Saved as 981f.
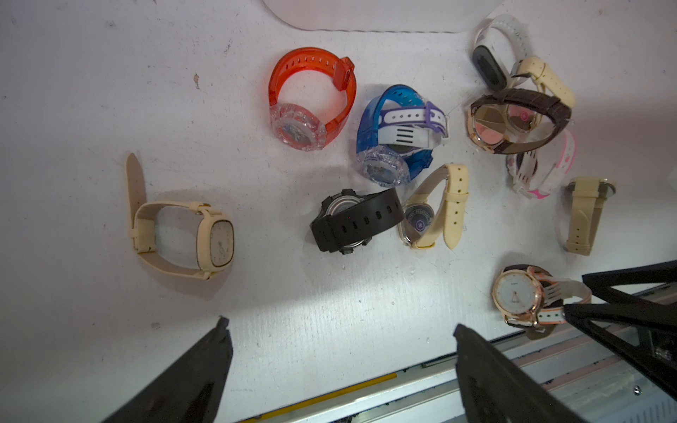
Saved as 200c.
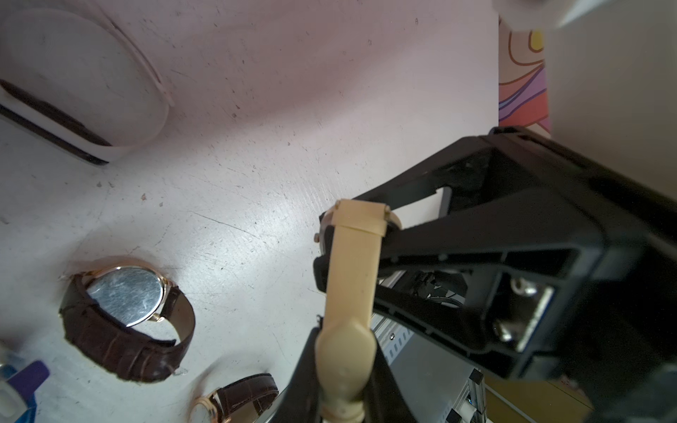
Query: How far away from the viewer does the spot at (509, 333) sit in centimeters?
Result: The range from the camera to the spot at (509, 333) is 8.8 centimeters.
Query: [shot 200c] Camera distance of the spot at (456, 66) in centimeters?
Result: Relative to the camera, the spot at (456, 66) sits at a depth of 31.9 centimeters.
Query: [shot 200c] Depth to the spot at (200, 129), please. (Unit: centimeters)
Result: Along the camera's viewing axis, the spot at (200, 129) is 15.5 centimeters out.
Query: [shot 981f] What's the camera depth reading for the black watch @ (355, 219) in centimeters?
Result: The camera sees the black watch @ (355, 219) at a depth of 14.0 centimeters.
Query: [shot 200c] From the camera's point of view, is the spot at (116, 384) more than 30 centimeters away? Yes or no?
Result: No.
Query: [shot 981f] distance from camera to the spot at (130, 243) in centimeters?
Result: From the lens, the spot at (130, 243) is about 16.0 centimeters away.
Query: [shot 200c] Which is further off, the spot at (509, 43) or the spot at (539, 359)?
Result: In terms of distance to the camera, between the spot at (509, 43) and the spot at (539, 359) the larger belongs to the spot at (509, 43).
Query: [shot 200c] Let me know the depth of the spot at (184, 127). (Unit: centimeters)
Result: The distance between the camera and the spot at (184, 127) comes out to 14.9 centimeters.
